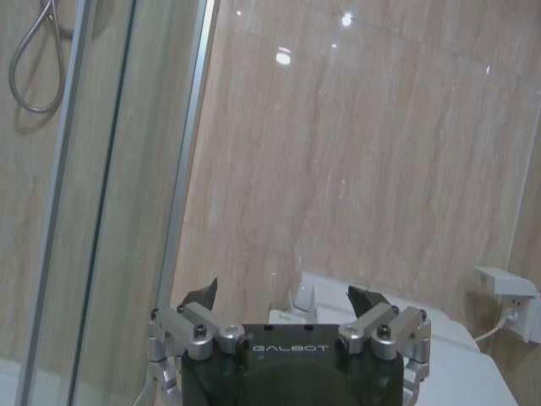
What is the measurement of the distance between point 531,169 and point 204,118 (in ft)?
3.506

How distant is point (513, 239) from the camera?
0.889m

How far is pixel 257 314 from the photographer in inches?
33.99

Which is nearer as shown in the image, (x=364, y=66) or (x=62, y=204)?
(x=62, y=204)

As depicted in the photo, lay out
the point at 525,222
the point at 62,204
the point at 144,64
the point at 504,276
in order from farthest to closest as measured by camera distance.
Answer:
the point at 525,222
the point at 504,276
the point at 144,64
the point at 62,204

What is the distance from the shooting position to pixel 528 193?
0.872 meters

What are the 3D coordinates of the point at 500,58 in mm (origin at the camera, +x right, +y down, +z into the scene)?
(744, -360, 879)

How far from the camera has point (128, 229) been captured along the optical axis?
623 mm

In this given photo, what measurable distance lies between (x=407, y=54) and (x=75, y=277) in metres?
0.984

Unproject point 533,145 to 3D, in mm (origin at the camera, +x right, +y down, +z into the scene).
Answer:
(856, -150, 880)

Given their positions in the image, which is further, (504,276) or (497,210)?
(497,210)

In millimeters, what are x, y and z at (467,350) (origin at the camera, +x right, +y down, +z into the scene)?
(417, 230, 573)

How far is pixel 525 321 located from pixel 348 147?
0.624m

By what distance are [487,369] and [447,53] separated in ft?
2.345

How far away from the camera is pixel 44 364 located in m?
0.438

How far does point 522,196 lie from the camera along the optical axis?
0.885 m

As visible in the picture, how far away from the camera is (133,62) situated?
1.613 ft

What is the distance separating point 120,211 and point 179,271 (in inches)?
12.95

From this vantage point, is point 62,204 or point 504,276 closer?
point 62,204

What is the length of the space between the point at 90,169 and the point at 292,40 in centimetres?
66.1

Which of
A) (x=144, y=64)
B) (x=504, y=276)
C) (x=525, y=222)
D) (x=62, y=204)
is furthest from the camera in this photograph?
(x=525, y=222)

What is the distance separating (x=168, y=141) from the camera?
77.3 centimetres

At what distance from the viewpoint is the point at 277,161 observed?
34.39 inches
